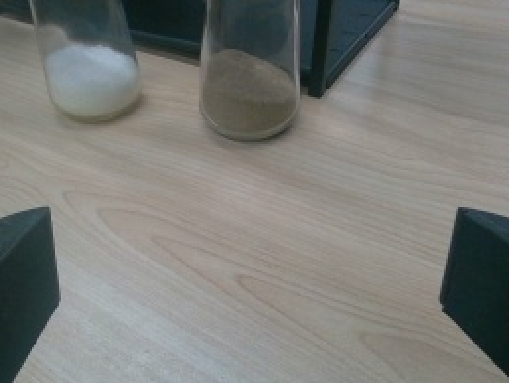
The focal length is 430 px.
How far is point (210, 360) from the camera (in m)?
0.169
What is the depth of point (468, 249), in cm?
8.6
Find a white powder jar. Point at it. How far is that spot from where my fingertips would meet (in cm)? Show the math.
Where the fingertips would meet: at (244, 220), depth ≈ 11.2 cm
White powder jar: at (87, 42), depth ≈ 26.1 cm
Ahead = object depth − fingertip depth = 26.1 − 11.2 = 14.9 cm
Right of the fingertips ≈ -8.4 cm
Down from the fingertips ≈ -10.0 cm
Straight-line distance = √(ahead² + right² + down²) = √(14.9² + (-8.4)² + (-10.0)²) = 19.8 cm
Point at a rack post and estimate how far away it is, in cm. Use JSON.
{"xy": [326, 24], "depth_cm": 26.3}
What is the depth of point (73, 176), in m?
0.256
